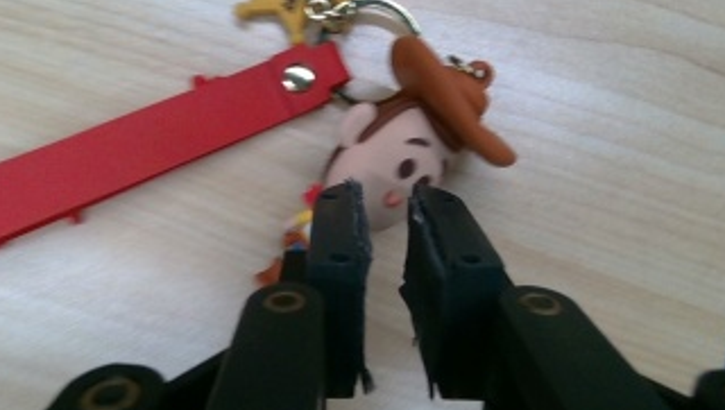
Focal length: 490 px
<question>Where along the depth axis is the spot at pixel [626, 263], counting from the camera, in mm?</question>
<answer>148 millimetres</answer>
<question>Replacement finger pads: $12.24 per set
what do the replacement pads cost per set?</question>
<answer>They cost $12.24 per set.</answer>
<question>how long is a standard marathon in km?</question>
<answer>A standard marathon is 42.195 km long.</answer>
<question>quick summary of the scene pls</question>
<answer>A keychain with a small cartoon cowboy figure and a red strap is lying on a pale wood-grain surface. Two black gripper fingers reach in from the bottom and partly cover the figure. Part of a yellow charm shows at the top edge.</answer>
<question>Depth estimate for the red strap at [123, 157], please. Answer in mm.</question>
<answer>119 millimetres</answer>
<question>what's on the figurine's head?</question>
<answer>A brown hat is on its head.</answer>
